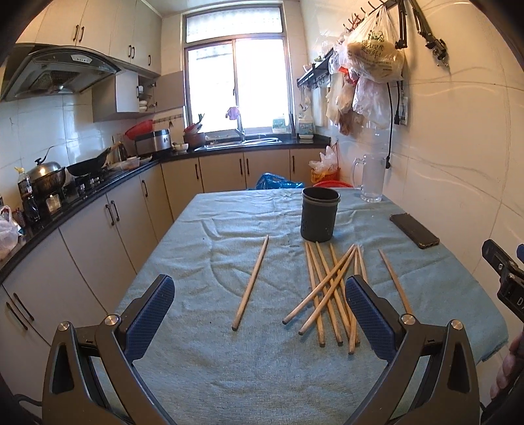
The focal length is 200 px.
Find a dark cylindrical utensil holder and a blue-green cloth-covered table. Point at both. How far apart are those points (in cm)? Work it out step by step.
Dark cylindrical utensil holder: at (319, 214), depth ≈ 38.9 cm
Blue-green cloth-covered table: at (203, 376), depth ≈ 17.3 cm
Gap across the image ≈ 26.4 cm
Depth gap = 38.9 − 17.3 = 21.6 cm
Total distance = √(gap across the image² + depth gap²) = √(26.4² + 21.6²) = 34.1 cm
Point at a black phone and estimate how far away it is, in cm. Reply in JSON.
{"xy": [414, 230], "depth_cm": 40.8}
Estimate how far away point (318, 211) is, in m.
0.388
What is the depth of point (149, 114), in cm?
177.2
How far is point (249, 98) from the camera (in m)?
1.873
